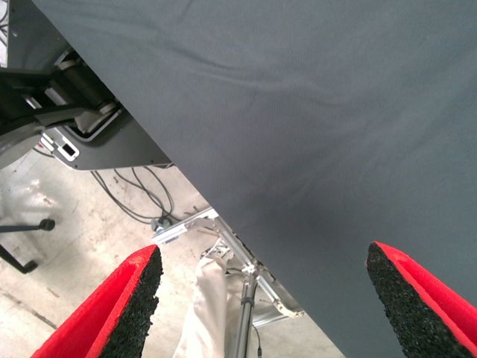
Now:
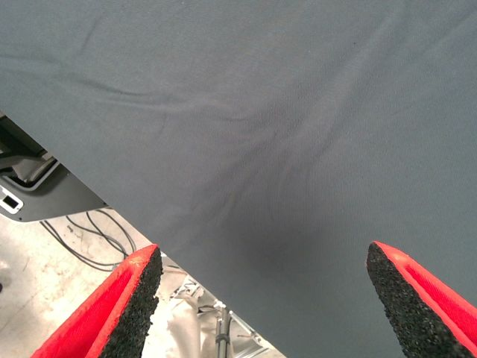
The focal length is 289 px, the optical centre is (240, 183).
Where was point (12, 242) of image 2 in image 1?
[65, 186]
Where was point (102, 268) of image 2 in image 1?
[141, 220]
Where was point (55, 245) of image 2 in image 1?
[101, 192]
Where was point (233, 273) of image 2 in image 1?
[295, 255]
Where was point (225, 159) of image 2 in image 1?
[309, 144]
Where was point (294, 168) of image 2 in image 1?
[380, 162]
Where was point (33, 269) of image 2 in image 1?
[82, 212]
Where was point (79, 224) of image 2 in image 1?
[124, 177]
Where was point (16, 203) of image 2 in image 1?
[73, 152]
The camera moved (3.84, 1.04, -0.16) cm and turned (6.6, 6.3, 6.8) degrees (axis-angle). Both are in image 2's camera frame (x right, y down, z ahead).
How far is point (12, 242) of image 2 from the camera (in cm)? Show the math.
In image 1: (65, 186)
Lens distortion: small
With the camera's turn undone = (65, 186) rotated by (-6.6, -6.3, -6.8) degrees = (20, 246)
Parallax in x = 20 − 12 = 8 px, too small to triangulate
Depth by eye ≈ 131.8 cm
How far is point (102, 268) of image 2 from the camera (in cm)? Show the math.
In image 1: (141, 220)
Lens distortion: small
With the camera's turn undone = (141, 220) rotated by (-6.6, -6.3, -6.8) degrees = (109, 271)
Parallax in x = 109 − 102 = 7 px, too small to triangulate
Depth by eye ≈ 137.2 cm
